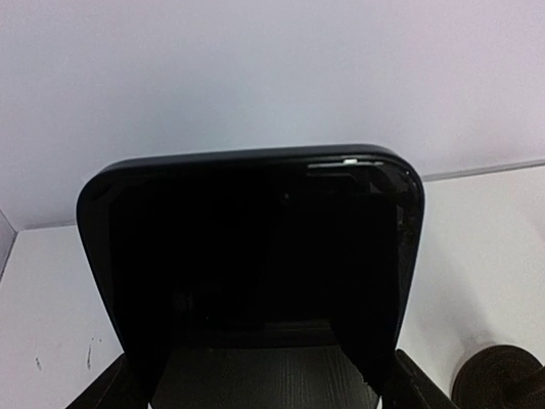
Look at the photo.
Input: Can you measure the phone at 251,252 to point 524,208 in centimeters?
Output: Roughly 50.8 cm
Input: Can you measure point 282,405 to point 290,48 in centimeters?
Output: Roughly 32.1 cm
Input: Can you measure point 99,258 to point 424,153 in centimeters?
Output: Roughly 47.4 cm
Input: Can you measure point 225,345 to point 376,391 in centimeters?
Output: Roughly 4.7 cm
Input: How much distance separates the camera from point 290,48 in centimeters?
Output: Roughly 32.8 cm
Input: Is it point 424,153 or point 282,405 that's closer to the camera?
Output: Point 282,405
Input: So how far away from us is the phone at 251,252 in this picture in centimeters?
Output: Roughly 7.2 cm
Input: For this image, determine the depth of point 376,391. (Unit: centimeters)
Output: Roughly 8.9 cm
